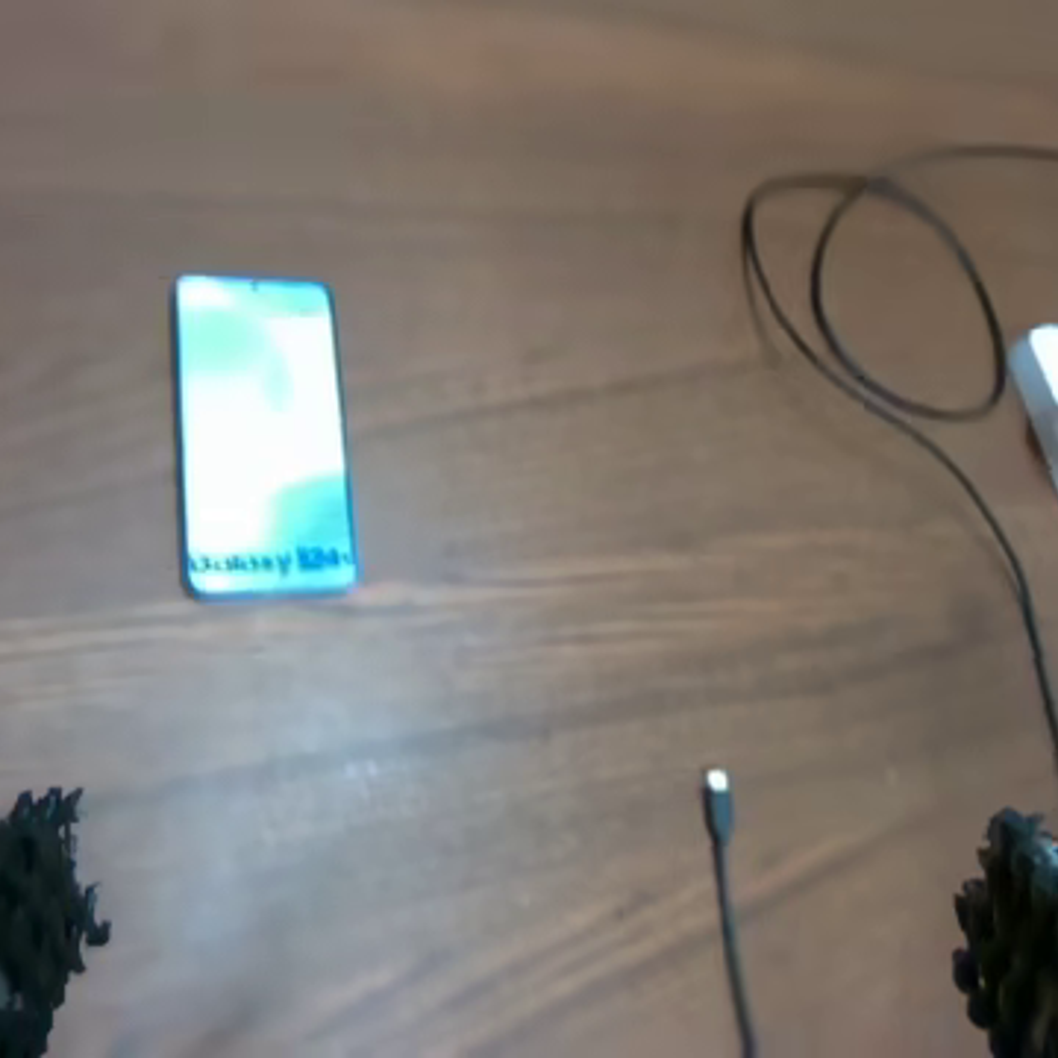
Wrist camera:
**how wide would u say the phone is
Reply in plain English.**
Around 73 millimeters, I'd say.

